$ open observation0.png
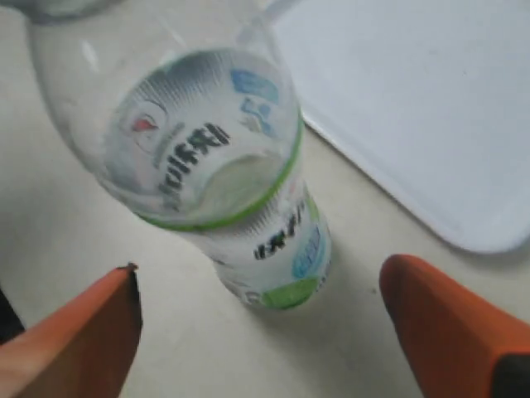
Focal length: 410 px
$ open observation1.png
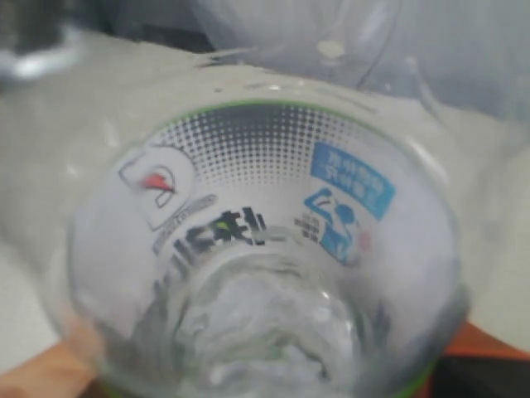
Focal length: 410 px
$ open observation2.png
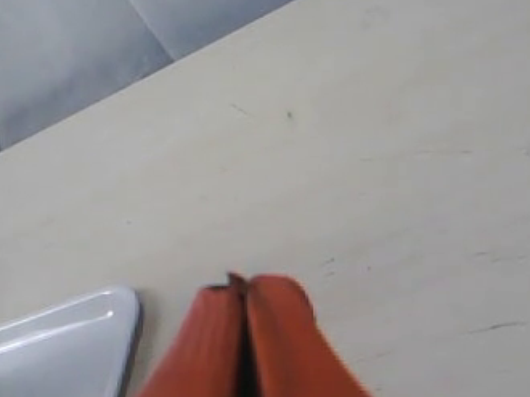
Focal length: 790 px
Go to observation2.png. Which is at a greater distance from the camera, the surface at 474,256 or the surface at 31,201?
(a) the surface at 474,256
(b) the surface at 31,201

b

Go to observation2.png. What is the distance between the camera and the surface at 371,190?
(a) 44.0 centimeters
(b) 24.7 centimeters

a

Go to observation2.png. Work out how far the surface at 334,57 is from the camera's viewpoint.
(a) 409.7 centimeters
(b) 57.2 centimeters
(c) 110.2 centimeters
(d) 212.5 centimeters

b

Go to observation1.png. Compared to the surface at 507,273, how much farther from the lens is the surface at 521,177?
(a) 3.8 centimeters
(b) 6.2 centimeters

b

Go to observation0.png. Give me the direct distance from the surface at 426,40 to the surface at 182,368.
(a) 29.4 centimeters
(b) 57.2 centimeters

a

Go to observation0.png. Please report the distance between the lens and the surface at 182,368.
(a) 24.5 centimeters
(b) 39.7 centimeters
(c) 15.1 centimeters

a

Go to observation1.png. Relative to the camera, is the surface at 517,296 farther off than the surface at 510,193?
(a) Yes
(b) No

b

